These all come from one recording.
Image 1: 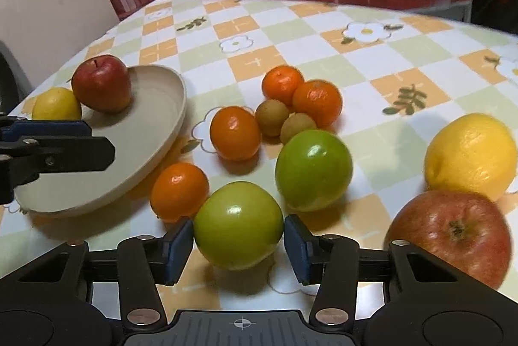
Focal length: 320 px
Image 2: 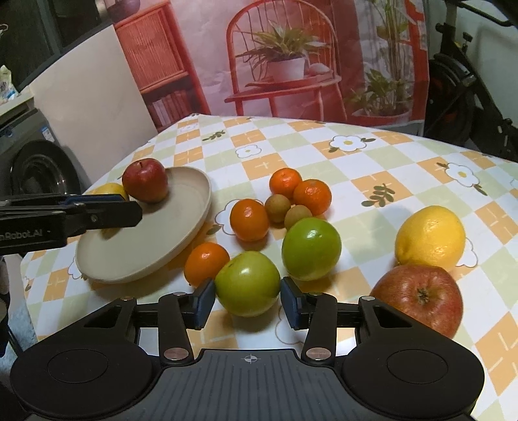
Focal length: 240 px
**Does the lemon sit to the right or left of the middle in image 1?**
right

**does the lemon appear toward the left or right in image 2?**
right

